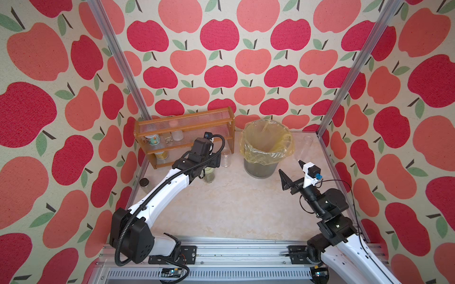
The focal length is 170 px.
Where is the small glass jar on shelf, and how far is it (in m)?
(169, 141), 0.964 m
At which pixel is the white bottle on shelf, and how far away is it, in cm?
(177, 135), 97.1 cm
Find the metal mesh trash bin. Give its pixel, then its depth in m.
(254, 169), 0.973 m
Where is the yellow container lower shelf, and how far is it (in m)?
(162, 155), 1.034 m
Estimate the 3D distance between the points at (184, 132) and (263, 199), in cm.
57.3
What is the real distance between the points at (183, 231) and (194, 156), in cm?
43.2
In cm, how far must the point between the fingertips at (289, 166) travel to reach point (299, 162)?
4.7
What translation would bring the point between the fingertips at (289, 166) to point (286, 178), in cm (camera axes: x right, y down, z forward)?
-3.2, 3.9, -6.5
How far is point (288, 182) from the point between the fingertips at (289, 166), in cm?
10.0
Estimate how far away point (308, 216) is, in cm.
86.7
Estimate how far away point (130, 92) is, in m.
0.987
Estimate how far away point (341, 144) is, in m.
1.013
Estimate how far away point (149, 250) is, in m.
0.455
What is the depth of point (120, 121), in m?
0.892
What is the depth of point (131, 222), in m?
0.408
